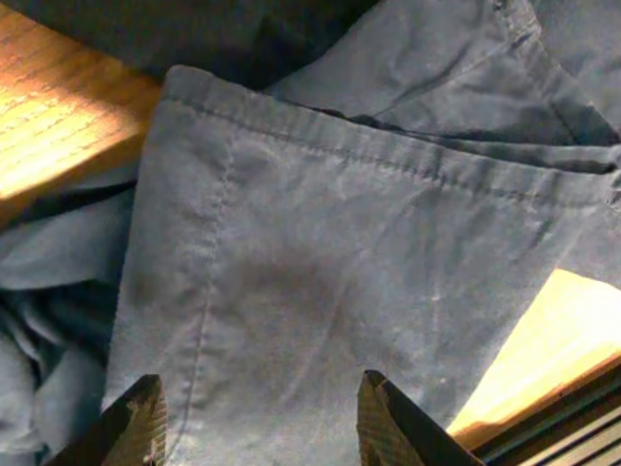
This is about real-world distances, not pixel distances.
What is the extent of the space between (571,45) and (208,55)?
125mm

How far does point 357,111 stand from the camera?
15.7 centimetres

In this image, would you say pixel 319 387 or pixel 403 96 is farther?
pixel 319 387

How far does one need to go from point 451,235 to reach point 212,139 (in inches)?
3.93

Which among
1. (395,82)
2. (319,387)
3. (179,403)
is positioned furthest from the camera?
(319,387)

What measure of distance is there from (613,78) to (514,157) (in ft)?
0.142

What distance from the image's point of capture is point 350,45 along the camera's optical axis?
0.485 ft

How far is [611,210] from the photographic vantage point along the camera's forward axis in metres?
0.204

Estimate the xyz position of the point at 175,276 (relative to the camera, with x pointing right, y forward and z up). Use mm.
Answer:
(-47, 156, -15)

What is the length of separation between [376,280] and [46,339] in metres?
0.126

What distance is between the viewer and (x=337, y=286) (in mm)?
184

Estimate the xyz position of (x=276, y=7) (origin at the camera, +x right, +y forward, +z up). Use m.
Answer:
(-0.011, 0.144, 0.070)

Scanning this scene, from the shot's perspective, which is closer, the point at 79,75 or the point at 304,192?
the point at 79,75

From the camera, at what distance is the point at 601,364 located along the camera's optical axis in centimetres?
28.0

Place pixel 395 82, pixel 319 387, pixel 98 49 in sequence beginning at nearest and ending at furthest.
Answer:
1. pixel 98 49
2. pixel 395 82
3. pixel 319 387

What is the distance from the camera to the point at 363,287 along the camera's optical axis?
0.617ft

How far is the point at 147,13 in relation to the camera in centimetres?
13.4

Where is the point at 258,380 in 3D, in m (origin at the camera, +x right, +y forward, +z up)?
(-0.021, 0.187, -0.060)

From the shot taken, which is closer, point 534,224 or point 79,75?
point 79,75

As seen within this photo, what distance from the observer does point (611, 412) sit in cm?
27.5

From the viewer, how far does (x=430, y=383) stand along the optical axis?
0.220m

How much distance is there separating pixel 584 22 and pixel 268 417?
18.8 centimetres

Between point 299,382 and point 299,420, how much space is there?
2.1cm
